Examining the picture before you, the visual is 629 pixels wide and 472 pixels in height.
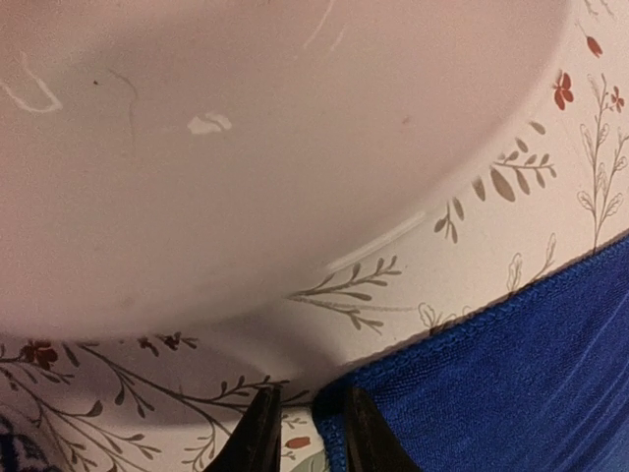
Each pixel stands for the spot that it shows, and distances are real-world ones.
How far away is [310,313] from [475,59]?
94mm

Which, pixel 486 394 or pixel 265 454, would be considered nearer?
pixel 265 454

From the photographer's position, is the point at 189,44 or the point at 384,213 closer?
the point at 189,44

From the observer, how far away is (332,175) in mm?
88

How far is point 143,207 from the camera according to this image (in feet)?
0.270

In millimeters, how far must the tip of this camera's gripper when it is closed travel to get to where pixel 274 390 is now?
12

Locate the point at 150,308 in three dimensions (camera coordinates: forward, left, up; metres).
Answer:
(0.086, 0.046, -0.022)

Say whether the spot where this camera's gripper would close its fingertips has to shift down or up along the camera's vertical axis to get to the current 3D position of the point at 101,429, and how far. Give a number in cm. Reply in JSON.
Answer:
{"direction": "down", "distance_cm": 1.9}

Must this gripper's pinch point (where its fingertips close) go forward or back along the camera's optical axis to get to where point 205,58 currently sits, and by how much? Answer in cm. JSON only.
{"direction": "back", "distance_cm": 1.9}

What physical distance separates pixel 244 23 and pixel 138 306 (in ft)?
0.267

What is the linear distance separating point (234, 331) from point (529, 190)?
0.105 meters

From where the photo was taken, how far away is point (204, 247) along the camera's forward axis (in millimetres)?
86

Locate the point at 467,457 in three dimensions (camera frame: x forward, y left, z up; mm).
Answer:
(111, -67, -98)

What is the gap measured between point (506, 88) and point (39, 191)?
0.492 feet

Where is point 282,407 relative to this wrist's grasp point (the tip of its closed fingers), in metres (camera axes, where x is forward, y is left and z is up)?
(0.003, 0.009, -0.004)

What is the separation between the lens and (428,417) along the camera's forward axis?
104 millimetres

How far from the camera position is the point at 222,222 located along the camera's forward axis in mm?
86

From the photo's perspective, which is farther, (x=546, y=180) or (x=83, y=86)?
(x=546, y=180)

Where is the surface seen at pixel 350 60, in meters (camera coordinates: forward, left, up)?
(0.084, -0.011, 0.047)

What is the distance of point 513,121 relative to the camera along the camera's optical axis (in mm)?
93

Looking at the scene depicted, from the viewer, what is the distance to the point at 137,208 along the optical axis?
0.269 ft

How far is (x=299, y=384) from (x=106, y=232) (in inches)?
2.85

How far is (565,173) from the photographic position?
0.099 meters

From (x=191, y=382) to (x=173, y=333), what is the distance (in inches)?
0.67

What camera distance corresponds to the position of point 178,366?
90mm
